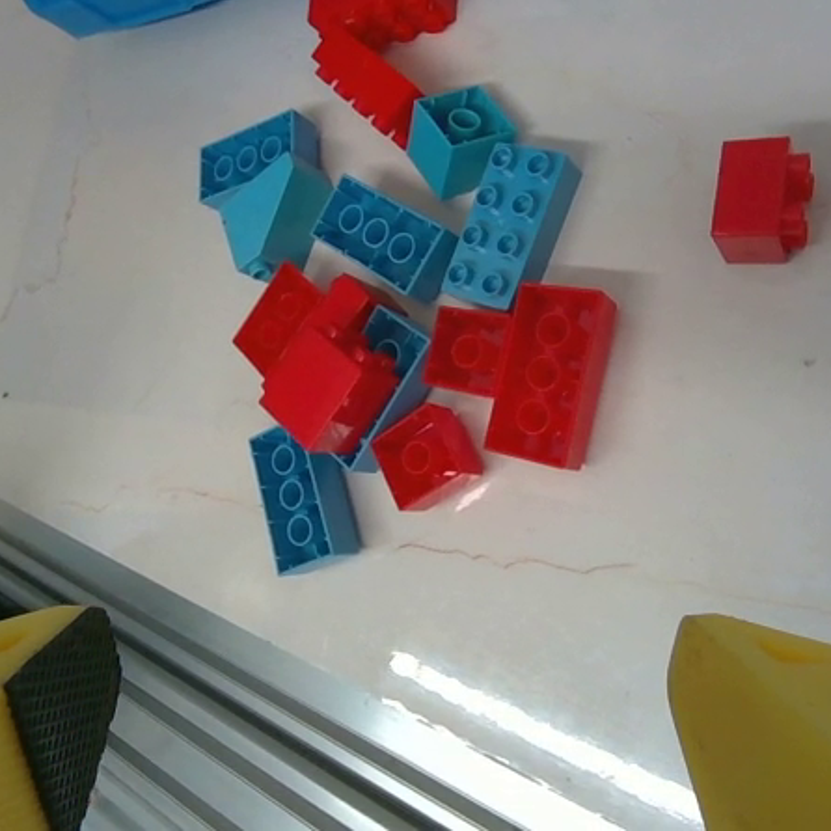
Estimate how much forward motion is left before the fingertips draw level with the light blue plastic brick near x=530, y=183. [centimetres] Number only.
21.7
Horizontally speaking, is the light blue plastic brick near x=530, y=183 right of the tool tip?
yep
